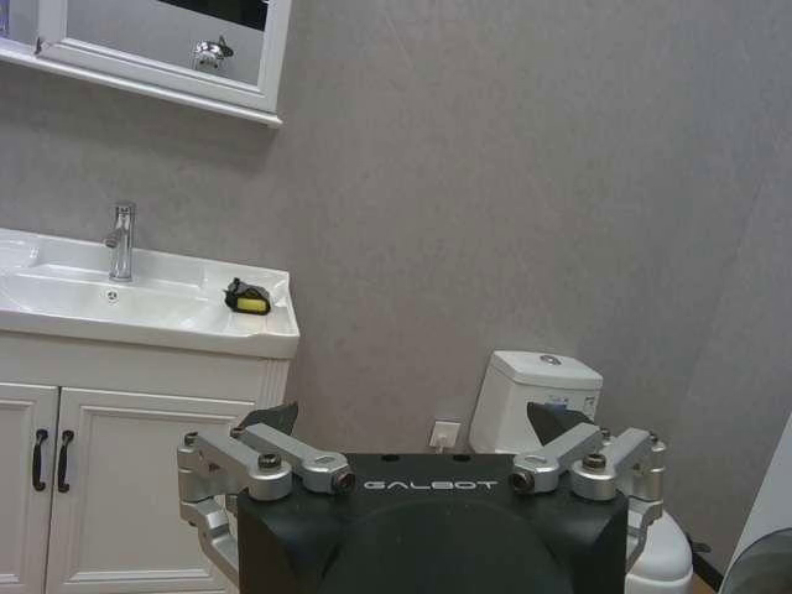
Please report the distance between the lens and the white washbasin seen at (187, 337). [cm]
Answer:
The white washbasin seen at (187, 337) sits about 83.7 centimeters away.
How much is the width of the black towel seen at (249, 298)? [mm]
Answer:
That'd be about 73 millimeters.
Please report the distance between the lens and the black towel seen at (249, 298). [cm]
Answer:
Roughly 111.2 centimeters from the viewpoint.
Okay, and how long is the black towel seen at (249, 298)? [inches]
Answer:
I make the black towel seen at (249, 298) about 4.6 inches.
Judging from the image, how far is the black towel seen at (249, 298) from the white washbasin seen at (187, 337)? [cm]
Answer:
~28.4 centimeters
